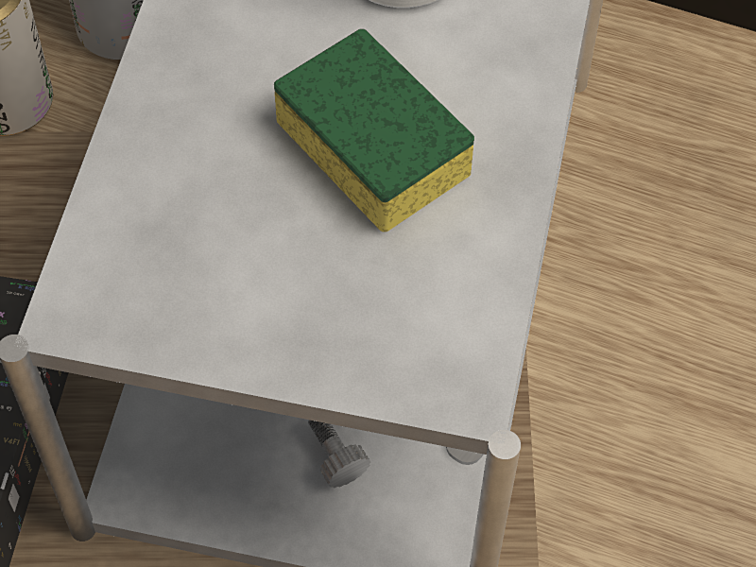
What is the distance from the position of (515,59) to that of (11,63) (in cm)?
36.9

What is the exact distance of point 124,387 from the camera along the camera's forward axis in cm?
101.5

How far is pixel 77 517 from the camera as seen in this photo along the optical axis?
3.109ft

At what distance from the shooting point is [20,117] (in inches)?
43.94

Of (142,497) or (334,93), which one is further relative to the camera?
(142,497)

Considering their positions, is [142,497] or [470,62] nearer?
[470,62]

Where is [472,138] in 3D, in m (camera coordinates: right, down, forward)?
(0.047, -0.072, 0.811)

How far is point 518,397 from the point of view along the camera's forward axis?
103.1 cm

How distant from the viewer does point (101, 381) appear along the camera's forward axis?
1.03m

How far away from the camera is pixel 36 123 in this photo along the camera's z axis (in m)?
1.13

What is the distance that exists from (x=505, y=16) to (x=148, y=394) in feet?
1.07

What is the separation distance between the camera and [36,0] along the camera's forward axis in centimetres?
119.6

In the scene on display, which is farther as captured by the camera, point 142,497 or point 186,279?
point 142,497

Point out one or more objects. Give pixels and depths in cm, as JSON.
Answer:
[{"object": "bolt", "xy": [339, 456], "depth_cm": 96.1}]

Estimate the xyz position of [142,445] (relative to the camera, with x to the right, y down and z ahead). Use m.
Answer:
(-0.144, 0.099, 0.995)

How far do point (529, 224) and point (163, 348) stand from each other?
19.4cm

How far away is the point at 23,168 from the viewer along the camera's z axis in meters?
1.12

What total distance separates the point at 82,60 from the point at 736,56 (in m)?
0.47
